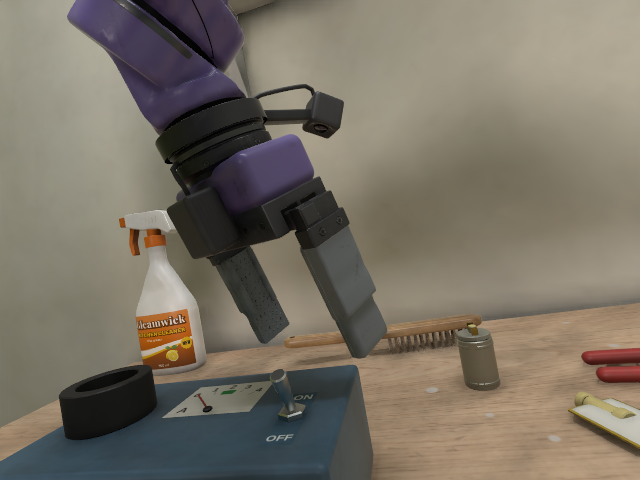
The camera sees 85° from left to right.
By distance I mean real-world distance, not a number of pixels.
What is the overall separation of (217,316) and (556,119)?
2.168 feet

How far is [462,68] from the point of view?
1.857 ft

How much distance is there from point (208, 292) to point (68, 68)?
0.557 metres

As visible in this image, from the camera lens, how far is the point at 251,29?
0.643 meters

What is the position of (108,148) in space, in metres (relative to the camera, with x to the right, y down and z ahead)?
(-0.430, -0.186, 0.713)

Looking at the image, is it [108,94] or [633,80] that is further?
[108,94]

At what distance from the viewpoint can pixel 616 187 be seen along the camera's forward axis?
1.714 ft

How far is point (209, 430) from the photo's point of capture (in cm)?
19.3

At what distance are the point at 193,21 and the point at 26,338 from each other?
0.883 meters

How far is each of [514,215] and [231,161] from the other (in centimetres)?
51.2

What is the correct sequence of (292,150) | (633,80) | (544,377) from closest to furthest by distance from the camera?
(292,150) < (544,377) < (633,80)

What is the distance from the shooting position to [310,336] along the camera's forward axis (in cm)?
48.9

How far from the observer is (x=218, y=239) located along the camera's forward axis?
198 millimetres

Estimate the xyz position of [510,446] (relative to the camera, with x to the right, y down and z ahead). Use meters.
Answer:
(0.132, 0.143, 0.243)

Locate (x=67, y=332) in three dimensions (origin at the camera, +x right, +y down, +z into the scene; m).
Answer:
(-0.534, 0.196, 0.742)

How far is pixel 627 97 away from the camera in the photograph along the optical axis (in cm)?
51.8

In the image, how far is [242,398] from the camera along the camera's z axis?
0.751ft

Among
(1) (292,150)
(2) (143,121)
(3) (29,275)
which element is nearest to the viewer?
(1) (292,150)

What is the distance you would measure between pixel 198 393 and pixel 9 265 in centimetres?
79.4

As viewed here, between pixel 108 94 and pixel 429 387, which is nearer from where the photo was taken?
pixel 429 387

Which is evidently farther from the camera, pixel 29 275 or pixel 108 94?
pixel 29 275

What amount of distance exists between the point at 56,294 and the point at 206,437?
0.752 m

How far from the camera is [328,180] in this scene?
0.616 meters
